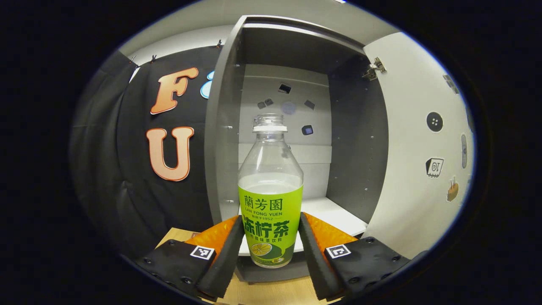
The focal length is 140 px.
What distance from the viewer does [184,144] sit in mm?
571

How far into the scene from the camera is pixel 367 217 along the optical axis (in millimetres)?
269

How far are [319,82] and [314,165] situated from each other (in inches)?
16.52

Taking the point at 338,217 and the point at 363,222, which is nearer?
the point at 363,222

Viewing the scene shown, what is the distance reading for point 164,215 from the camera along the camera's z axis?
59.5 cm

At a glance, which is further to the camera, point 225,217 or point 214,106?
point 225,217

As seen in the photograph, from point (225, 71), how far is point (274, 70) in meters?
0.410

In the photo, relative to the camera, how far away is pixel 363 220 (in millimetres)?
283

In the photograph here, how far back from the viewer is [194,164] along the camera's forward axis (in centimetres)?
58.8

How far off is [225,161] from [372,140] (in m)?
0.373

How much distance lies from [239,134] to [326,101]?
15.71 inches

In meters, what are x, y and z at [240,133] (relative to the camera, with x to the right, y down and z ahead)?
(-0.102, -0.084, 0.464)

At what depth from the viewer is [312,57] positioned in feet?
1.238

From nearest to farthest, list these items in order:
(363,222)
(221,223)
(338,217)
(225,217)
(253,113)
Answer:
(221,223)
(225,217)
(363,222)
(338,217)
(253,113)

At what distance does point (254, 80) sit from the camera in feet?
1.522

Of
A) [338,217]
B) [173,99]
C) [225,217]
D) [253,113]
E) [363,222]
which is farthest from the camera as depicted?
[173,99]

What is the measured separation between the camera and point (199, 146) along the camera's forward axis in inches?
22.96

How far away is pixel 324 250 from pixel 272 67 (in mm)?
643

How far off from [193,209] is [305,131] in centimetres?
72.3

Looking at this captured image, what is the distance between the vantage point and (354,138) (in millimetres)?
375

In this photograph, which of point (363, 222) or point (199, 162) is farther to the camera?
point (199, 162)

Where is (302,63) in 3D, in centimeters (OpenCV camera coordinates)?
(13.9, -43.1, 43.6)

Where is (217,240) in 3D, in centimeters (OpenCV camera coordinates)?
(-4.3, 8.0, 8.4)
